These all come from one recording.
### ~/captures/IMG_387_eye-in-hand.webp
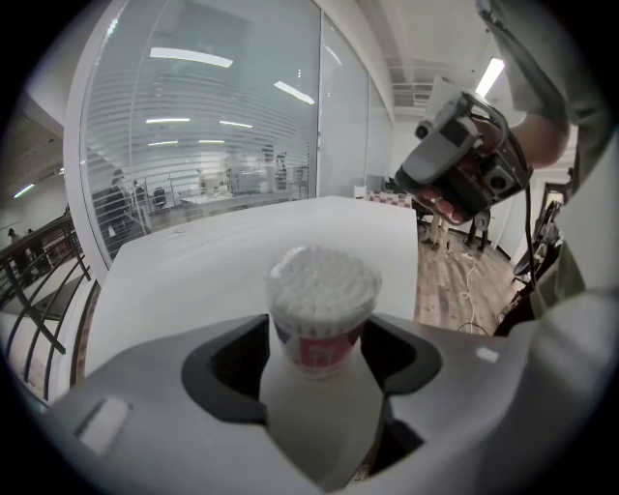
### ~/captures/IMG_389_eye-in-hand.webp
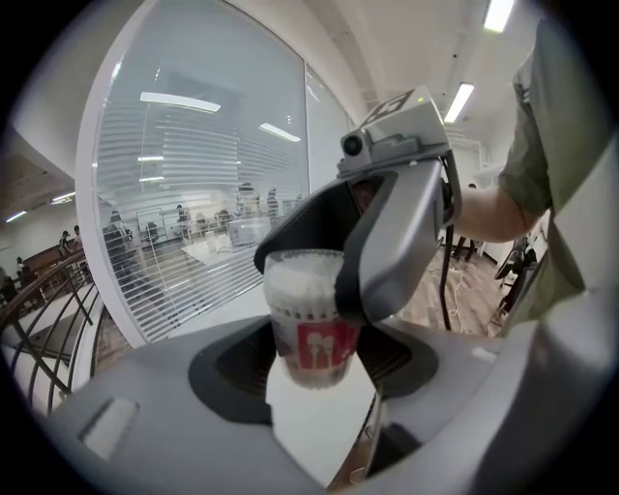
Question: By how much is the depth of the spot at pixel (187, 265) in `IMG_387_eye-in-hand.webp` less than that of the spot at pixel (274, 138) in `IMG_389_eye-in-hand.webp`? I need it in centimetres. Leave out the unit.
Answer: 47

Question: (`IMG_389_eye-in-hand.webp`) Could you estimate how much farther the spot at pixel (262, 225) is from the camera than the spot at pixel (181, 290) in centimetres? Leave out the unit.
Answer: 30

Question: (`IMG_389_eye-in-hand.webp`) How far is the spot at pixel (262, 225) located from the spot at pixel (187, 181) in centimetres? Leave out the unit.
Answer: 39

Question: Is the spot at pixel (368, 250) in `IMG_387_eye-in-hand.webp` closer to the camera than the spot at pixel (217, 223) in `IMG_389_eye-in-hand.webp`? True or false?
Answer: true

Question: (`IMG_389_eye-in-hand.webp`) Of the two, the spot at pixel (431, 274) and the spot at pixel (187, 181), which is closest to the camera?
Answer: spot at pixel (187, 181)

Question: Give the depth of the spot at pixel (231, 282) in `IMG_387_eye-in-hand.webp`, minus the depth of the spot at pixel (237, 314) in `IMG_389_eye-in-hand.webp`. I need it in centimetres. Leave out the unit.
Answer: -31

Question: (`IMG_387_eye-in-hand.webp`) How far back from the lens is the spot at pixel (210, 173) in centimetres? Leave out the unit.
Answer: 43

